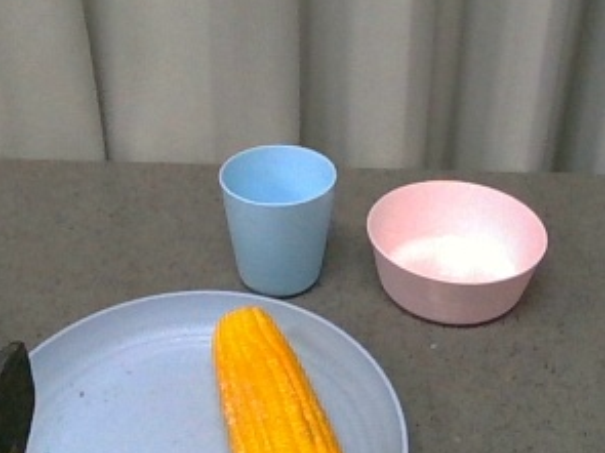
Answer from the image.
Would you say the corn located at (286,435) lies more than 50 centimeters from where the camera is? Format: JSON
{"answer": false}

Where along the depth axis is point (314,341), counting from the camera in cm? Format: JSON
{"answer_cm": 49.0}

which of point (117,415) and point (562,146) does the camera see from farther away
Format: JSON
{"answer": "point (562,146)"}

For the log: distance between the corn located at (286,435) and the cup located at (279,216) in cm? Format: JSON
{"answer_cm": 15.9}

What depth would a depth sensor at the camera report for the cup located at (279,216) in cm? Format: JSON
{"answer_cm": 51.3}

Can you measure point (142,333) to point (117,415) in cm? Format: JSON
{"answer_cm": 5.8}

